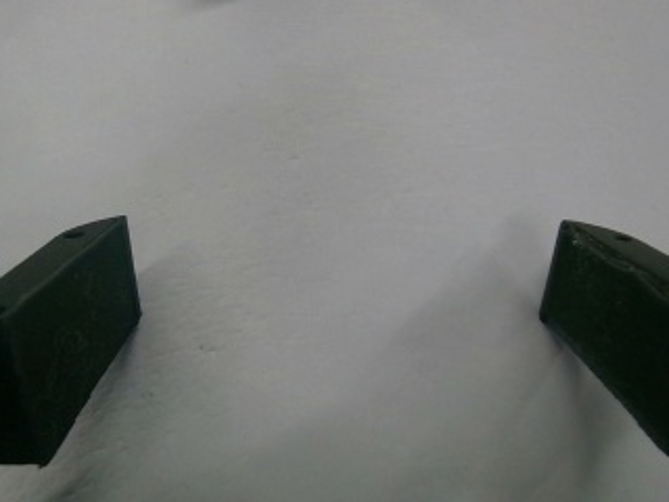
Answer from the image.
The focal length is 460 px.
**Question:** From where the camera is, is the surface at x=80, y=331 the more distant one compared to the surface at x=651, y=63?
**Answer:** nope

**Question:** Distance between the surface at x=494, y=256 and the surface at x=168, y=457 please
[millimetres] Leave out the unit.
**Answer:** 83

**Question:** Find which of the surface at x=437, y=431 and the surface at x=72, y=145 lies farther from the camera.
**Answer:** surface at x=72, y=145

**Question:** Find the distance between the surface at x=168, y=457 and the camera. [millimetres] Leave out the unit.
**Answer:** 86

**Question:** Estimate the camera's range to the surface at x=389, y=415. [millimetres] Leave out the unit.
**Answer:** 92

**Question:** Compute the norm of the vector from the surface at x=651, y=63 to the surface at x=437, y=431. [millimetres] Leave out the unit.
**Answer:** 128

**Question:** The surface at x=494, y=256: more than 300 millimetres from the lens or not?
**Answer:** nope

